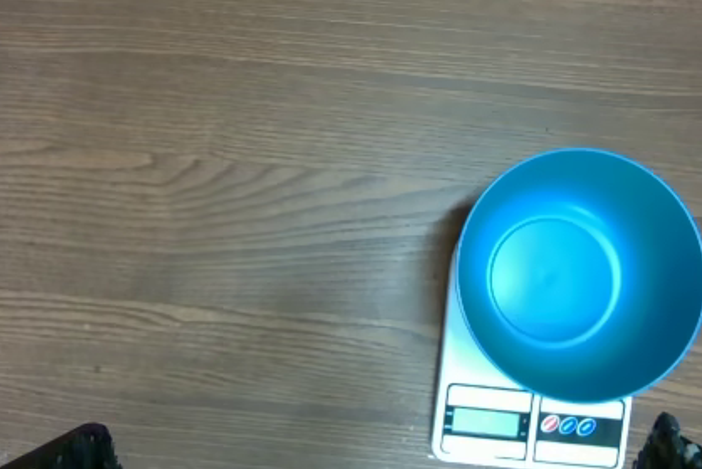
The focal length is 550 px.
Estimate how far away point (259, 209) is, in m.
0.450
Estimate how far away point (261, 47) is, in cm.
46.5
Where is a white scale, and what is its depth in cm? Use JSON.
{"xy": [502, 427], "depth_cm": 42.5}
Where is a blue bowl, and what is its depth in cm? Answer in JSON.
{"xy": [580, 259], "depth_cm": 41.8}
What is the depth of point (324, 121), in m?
0.461
